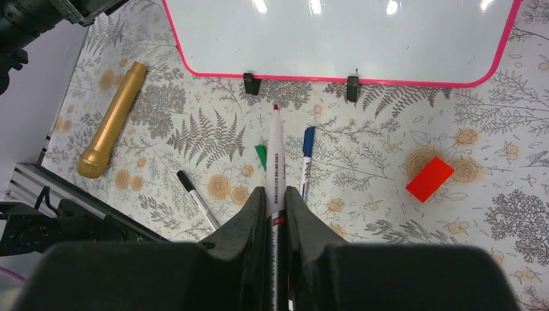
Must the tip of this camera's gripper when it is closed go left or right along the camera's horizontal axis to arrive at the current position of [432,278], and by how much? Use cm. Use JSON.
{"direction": "right", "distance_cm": 1.8}

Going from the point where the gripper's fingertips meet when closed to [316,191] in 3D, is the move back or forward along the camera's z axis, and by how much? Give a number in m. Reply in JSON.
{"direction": "forward", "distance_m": 0.230}

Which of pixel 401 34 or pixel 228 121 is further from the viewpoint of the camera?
pixel 228 121

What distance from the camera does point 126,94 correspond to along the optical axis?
20.37 inches

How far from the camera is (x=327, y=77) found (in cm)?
36.5

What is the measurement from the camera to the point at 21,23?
1.139 feet

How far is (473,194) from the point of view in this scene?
12.27 inches

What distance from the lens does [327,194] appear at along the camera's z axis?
0.374 metres

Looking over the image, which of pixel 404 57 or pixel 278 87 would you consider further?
pixel 278 87

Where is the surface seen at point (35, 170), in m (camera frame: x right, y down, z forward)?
(-0.552, 0.027, 0.633)

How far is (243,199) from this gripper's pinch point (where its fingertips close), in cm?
27.8

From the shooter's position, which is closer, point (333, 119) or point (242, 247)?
point (242, 247)

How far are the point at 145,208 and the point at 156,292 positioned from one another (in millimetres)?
514

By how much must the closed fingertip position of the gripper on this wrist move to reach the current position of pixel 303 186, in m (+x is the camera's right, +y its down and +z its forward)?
(0.036, 0.020, 0.231)

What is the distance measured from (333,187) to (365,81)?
14.1 centimetres

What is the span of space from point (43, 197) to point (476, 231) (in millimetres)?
773

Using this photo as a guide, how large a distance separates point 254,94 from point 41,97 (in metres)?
0.582

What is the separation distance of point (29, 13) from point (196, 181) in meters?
0.300

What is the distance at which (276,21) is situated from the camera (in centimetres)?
34.4

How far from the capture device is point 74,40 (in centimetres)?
68.1

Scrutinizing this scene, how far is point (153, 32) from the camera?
0.547 m

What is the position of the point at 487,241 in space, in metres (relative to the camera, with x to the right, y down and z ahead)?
(0.228, 0.090, 0.301)

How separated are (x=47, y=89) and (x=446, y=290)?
0.879 metres

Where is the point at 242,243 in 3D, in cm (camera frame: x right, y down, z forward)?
(-0.9, 2.3, 7.5)

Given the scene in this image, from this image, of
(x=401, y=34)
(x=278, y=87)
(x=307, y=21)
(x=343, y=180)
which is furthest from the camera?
(x=278, y=87)

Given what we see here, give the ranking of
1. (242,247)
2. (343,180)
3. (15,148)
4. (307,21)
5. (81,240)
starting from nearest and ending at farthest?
1. (242,247)
2. (307,21)
3. (343,180)
4. (81,240)
5. (15,148)

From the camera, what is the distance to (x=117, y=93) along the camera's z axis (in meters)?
0.516
